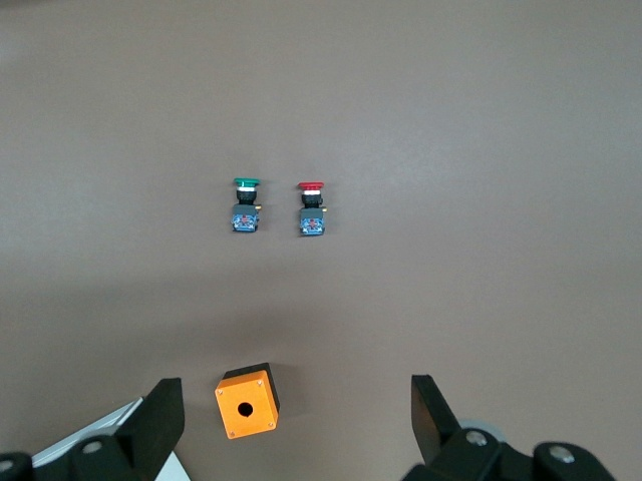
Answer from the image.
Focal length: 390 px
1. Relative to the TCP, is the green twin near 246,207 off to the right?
No.
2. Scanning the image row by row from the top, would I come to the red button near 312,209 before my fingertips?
Yes.
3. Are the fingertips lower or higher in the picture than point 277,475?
Higher.
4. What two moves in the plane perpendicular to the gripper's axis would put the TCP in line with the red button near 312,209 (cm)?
Left: 0.1 centimeters, up: 5.9 centimeters.
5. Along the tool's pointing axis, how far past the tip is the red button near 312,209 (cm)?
About 41.1 centimeters.
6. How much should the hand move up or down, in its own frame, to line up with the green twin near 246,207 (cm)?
Up: 6.2 centimeters.
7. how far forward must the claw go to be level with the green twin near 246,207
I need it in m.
About 0.412 meters.
